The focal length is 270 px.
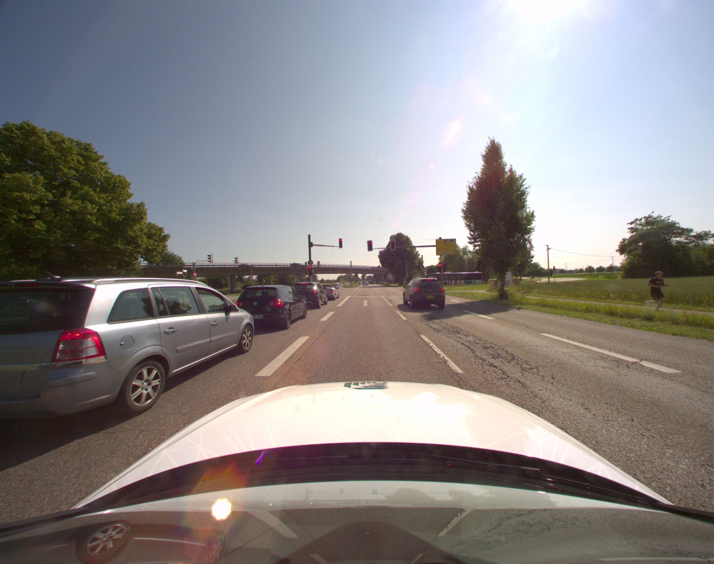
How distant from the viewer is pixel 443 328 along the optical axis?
8518 millimetres

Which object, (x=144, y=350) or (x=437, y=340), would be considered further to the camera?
(x=437, y=340)

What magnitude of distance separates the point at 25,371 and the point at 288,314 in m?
6.55

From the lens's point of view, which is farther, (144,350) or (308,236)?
(308,236)

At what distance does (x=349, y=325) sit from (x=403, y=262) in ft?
219

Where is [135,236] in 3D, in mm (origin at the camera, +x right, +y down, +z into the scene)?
(-19001, -3643, 22412)

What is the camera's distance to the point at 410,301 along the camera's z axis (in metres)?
14.9

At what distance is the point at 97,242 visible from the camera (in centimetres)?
2064

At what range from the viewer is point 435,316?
11216 mm

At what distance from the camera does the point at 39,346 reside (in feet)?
8.28

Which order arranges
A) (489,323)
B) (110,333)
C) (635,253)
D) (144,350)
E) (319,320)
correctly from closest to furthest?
(110,333) < (144,350) < (489,323) < (319,320) < (635,253)

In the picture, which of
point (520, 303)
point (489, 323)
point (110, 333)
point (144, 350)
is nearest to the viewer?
point (110, 333)

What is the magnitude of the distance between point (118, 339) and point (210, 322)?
62.7 inches

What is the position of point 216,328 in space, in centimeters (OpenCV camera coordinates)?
(-257, 83, 471)

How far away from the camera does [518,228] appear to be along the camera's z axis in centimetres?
1921

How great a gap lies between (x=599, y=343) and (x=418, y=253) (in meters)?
69.5

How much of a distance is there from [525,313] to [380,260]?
67003mm

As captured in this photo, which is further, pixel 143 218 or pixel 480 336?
pixel 143 218

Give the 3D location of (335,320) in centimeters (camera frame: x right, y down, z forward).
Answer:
(-104, 154, 1036)

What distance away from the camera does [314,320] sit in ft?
34.2

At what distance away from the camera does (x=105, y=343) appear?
9.24ft

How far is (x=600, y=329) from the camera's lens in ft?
25.6

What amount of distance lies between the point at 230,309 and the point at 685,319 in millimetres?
14081
